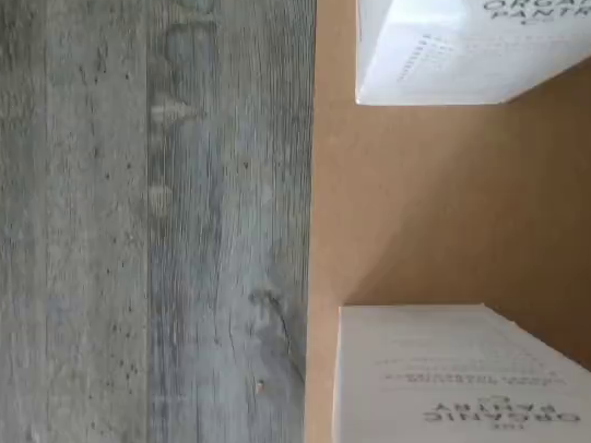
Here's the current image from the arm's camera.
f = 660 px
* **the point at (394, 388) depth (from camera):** 15.7 cm.
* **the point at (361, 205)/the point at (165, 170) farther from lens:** The point at (165, 170).
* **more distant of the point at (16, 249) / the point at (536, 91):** The point at (16, 249).
